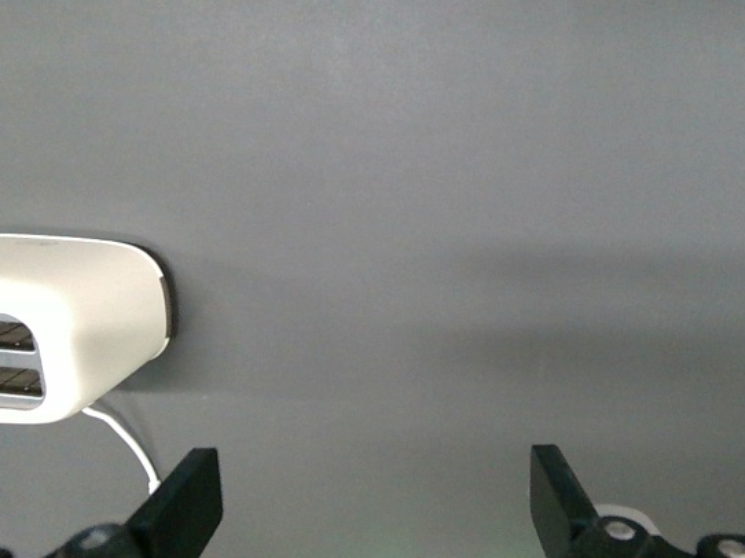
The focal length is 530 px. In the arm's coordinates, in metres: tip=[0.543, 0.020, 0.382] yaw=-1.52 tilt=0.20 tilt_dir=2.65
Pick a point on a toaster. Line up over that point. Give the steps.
Toaster: pixel (65, 342)
Spot straight below the gripper: (439, 243)
Gap right in the picture ≈ -0.295 m
Gap up in the picture ≈ -0.050 m
Picture right, in the arm's axes = (cos(yaw), sin(yaw)) = (cos(-1.52), sin(-1.52)) = (0.051, -0.999)
Picture up, in the arm's axes = (-sin(yaw), cos(yaw)) = (0.999, 0.051)
Move = gap right · picture right + gap up · picture up = -0.295 · (0.051, -0.999) + (-0.050) · (0.999, 0.051) = (-0.065, 0.292) m
Goal = tip + move = (0.543, 0.020) + (-0.065, 0.292) = (0.478, 0.312) m
Distance to move = √((-0.065)² + 0.292²) = 0.299 m
Lined up before the move (within 0.02 m)? 0.299 ≥ 0.02, so no
